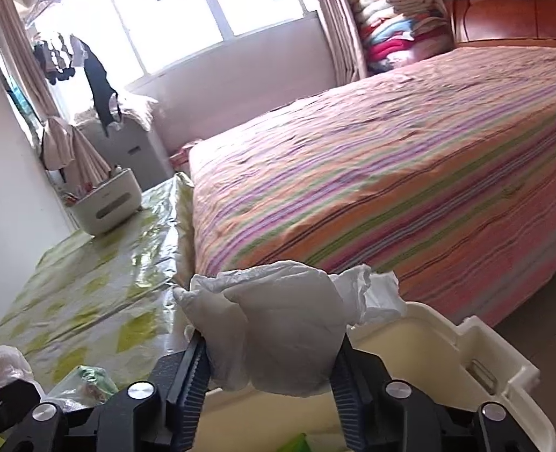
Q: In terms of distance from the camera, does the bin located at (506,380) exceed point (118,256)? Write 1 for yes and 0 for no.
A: 0
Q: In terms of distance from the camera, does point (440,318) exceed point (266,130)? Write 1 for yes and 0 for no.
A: 0
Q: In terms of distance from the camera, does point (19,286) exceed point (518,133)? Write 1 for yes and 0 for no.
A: 1
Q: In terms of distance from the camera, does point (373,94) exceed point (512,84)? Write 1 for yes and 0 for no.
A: 1
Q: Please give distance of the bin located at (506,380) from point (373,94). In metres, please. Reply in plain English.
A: 1.070 m or so.
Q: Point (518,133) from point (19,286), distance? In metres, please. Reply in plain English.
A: My estimate is 1.523 m.
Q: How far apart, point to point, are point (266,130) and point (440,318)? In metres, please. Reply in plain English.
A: Just about 1.009 m.
